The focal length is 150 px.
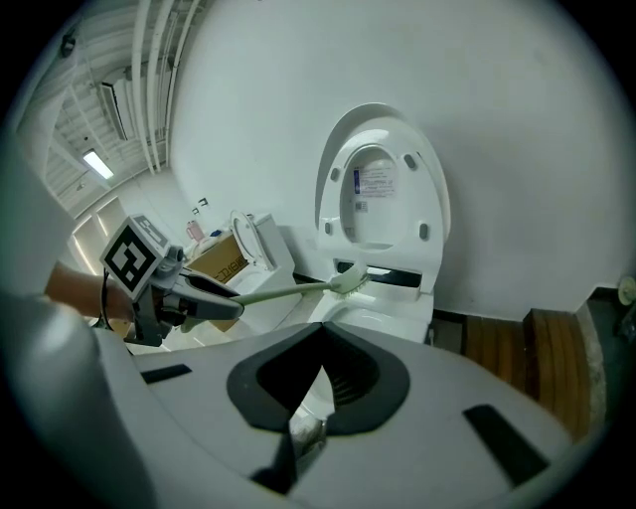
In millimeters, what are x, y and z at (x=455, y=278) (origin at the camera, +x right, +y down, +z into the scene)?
(604, 127, 534)

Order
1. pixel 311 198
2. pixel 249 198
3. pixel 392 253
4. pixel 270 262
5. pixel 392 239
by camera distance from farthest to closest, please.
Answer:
1. pixel 249 198
2. pixel 270 262
3. pixel 311 198
4. pixel 392 239
5. pixel 392 253

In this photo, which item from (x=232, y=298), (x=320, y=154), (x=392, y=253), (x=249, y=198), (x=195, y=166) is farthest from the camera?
(x=195, y=166)

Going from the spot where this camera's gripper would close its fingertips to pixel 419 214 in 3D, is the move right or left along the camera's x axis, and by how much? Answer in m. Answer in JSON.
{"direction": "right", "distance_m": 0.256}

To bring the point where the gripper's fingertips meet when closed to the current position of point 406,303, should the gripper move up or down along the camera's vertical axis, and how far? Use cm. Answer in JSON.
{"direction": "down", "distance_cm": 12.1}

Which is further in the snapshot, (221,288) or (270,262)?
(270,262)

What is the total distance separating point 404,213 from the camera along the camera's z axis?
0.417 metres

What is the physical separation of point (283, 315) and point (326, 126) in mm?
1202

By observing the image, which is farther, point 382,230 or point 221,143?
point 221,143

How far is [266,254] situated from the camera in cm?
92.0

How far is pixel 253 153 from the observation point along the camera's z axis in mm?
811

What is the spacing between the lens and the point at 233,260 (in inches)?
45.83

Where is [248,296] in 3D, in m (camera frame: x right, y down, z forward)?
(-0.113, 0.073, 0.217)

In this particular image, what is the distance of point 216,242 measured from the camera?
1071mm

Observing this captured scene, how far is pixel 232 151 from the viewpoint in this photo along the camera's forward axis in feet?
3.039

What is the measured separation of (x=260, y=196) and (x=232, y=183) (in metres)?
0.440

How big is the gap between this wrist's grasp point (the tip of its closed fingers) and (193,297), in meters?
0.152

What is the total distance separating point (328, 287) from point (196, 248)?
128.1 centimetres

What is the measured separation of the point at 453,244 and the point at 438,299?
0.342 meters

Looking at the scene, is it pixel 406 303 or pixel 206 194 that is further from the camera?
pixel 206 194

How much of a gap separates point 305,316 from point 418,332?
84.4cm

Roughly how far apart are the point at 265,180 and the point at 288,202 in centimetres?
22.6

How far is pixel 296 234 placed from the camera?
101.6cm

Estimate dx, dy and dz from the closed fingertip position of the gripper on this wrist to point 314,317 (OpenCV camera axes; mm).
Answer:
(-17, 209, 449)

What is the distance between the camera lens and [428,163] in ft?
0.957

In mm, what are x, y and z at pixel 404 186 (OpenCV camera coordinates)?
(219, -167, 343)

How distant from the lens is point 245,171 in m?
0.960
